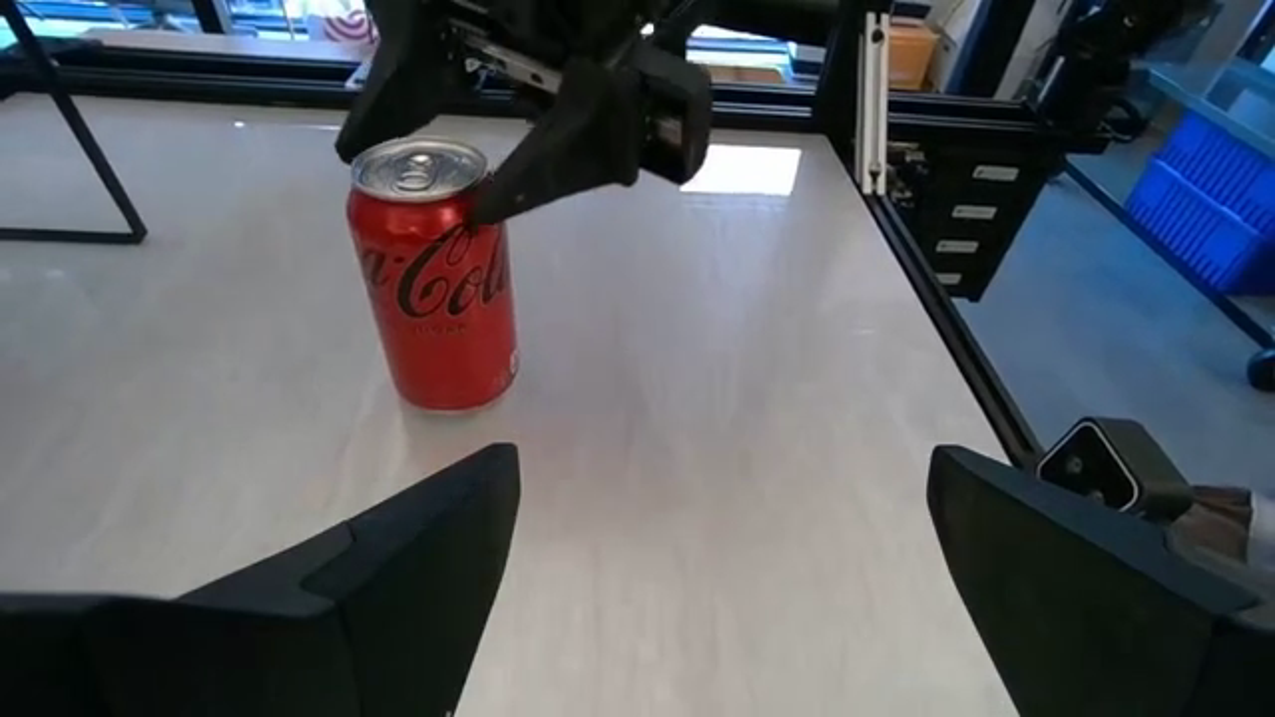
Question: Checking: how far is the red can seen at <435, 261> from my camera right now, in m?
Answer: The depth is 0.258 m.

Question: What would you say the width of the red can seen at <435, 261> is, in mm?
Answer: roughly 59 mm

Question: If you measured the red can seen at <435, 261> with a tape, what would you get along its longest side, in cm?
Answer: I'd say 12.9 cm.

